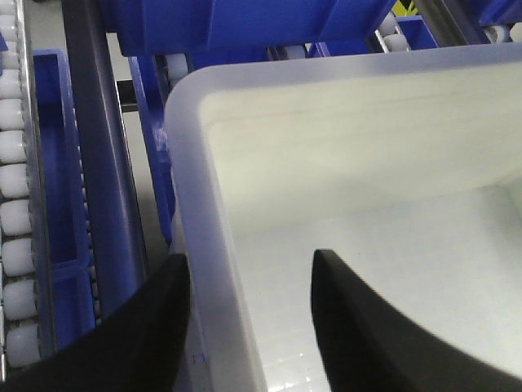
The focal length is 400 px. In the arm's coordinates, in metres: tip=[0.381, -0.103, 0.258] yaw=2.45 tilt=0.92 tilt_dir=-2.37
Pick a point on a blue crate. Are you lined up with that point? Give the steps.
Blue crate: pixel (149, 26)
Going straight down, the gripper lands at: (239, 304)
Error right in the image ≈ -0.076 m
Error up in the image ≈ 0.308 m
Image right, in the arm's axes = (cos(yaw), sin(yaw)) = (cos(2.45), sin(2.45)) = (-0.770, 0.638)
Image up, in the arm's axes = (-sin(yaw), cos(yaw)) = (-0.638, -0.770)
Move = error right × image right + error up × image up = -0.076 × (-0.770, 0.638) + 0.308 × (-0.638, -0.770) = (-0.138, -0.286) m
New position = tip + move = (0.381, -0.103) + (-0.138, -0.286) = (0.243, -0.389) m
Length of the move = √((-0.138)² + (-0.286)²) = 0.318 m
Lined up (within 0.02 m)? 0.318 ≥ 0.02, so no
